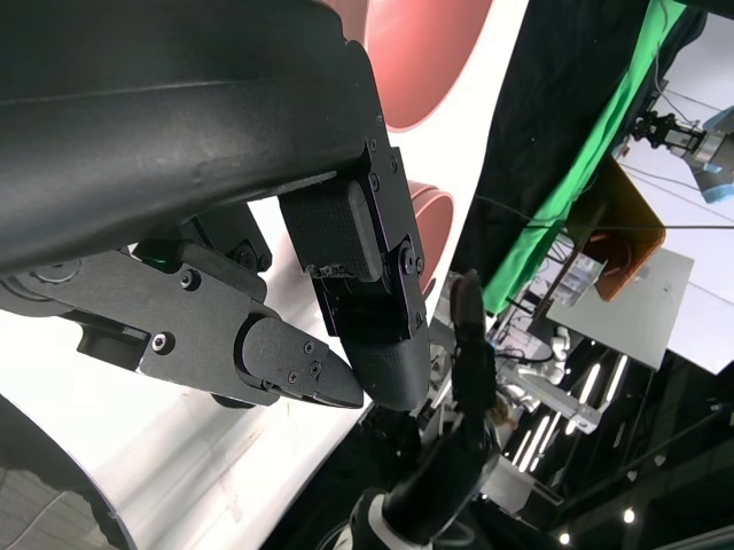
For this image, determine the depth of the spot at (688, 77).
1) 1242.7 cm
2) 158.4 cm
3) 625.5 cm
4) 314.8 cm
2
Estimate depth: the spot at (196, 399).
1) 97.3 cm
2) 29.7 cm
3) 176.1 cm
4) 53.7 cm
2
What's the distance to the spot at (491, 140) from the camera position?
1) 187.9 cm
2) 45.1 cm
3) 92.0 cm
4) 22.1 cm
3
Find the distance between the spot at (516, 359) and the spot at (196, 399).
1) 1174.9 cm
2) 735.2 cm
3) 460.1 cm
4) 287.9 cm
4
